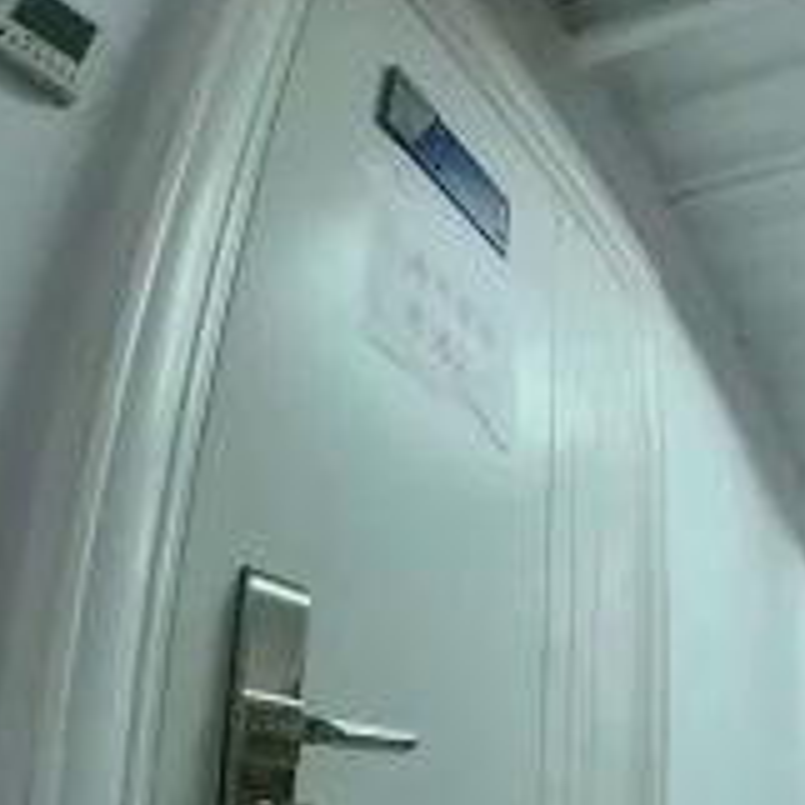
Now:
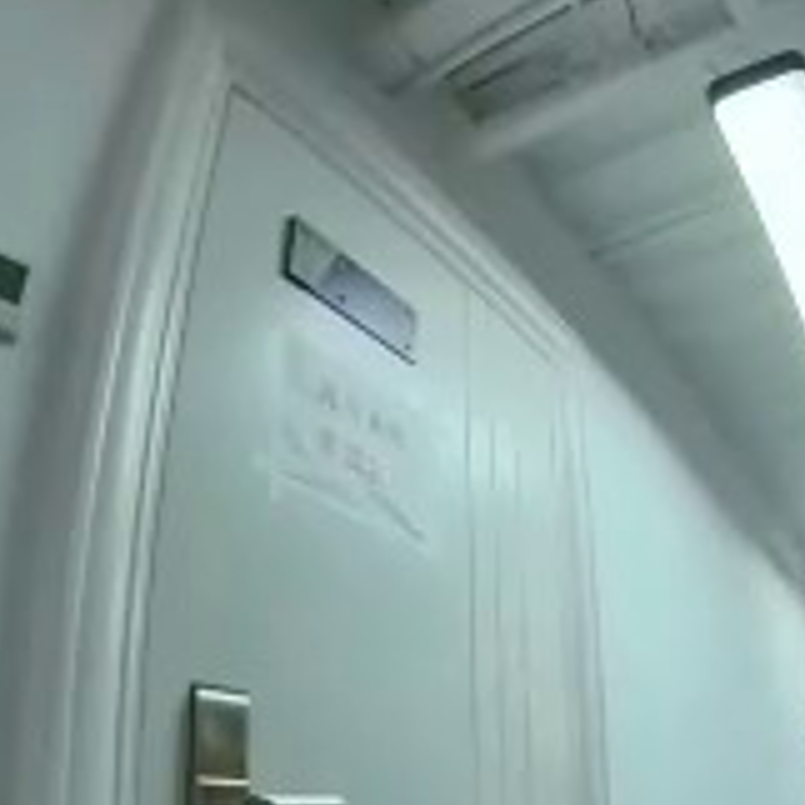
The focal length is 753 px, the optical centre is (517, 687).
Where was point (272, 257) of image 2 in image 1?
[369, 100]
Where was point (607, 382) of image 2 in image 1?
[678, 332]
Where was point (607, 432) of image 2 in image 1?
[677, 383]
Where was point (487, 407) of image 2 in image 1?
[572, 325]
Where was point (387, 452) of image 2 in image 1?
[475, 345]
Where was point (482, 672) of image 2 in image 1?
[555, 613]
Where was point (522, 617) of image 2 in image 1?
[596, 560]
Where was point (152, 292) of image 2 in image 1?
[239, 94]
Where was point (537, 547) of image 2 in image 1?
[612, 487]
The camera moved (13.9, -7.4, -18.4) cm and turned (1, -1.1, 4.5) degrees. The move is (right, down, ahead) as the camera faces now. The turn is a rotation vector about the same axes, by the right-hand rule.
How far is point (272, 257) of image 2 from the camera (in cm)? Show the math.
Same point in image 1: (369, 100)
Lens distortion: too large to triangulate
Estimated depth: about 103.6 cm
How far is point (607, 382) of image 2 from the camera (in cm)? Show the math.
Same point in image 1: (678, 332)
Lens distortion: too large to triangulate
Estimated depth: about 215.3 cm
